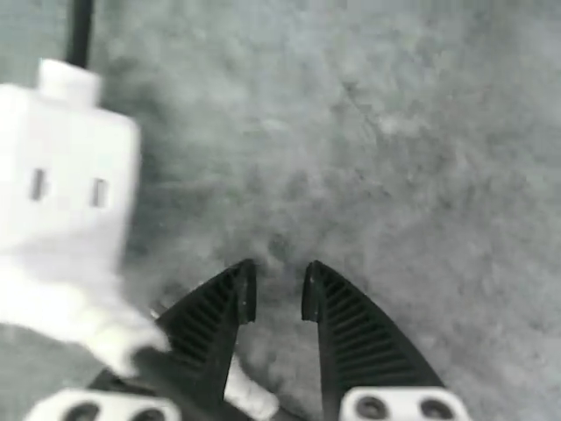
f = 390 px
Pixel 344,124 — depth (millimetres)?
roughly 116mm
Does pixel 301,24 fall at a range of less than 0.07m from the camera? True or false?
false
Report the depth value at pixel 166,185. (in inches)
roughly 4.5in
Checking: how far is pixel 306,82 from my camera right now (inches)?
roughly 4.4in
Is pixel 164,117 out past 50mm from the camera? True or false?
true
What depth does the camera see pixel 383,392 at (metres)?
roughly 0.075m
